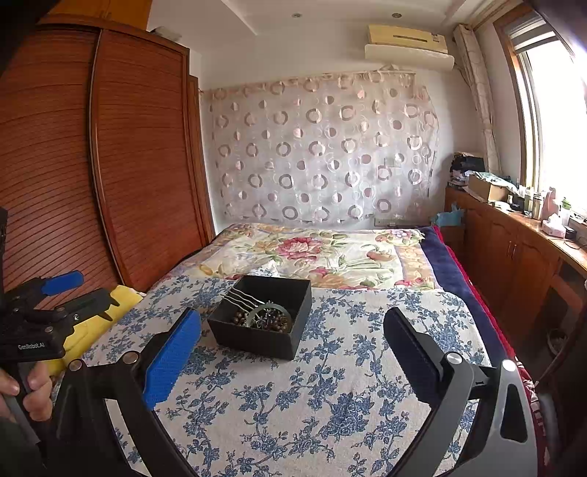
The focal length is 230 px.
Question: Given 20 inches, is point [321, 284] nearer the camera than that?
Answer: No

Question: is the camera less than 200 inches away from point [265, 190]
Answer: Yes

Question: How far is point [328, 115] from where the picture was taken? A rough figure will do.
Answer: The camera is separated from point [328, 115] by 72 inches.

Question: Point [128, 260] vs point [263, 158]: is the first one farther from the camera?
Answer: No

